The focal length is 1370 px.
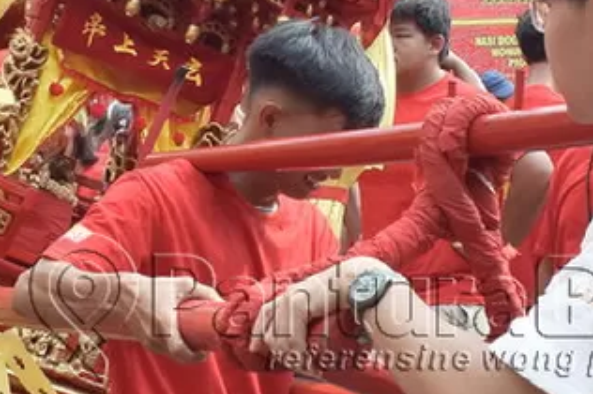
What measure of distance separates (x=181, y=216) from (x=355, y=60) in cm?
43

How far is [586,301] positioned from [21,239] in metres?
2.47

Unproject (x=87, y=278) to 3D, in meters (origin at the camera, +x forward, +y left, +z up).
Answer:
(2.23, 0.34, -0.13)

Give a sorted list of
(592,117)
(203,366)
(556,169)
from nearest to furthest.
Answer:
1. (592,117)
2. (203,366)
3. (556,169)

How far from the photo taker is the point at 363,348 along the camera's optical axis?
1.54m

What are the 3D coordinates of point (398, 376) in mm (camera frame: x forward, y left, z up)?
(1449, -108, -189)

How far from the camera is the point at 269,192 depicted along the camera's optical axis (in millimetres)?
2602

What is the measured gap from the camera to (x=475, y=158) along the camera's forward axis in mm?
1752

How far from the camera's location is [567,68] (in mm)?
1478

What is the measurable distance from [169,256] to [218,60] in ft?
3.76

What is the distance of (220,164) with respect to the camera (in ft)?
7.73

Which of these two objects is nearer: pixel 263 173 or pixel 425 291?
pixel 263 173

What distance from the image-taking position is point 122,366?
8.31 feet

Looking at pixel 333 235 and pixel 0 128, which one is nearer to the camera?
pixel 333 235

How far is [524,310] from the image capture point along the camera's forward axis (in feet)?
5.85

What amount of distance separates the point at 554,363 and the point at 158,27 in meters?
2.28

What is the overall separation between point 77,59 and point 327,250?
41.3 inches

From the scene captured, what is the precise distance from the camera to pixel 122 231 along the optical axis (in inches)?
95.9

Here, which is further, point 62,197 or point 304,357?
point 62,197

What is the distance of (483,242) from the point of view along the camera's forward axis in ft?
5.73

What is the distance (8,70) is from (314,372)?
1965 mm

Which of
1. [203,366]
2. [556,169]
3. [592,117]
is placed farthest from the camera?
[556,169]

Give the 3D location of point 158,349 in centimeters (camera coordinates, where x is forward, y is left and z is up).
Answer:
(206, 20, -23)
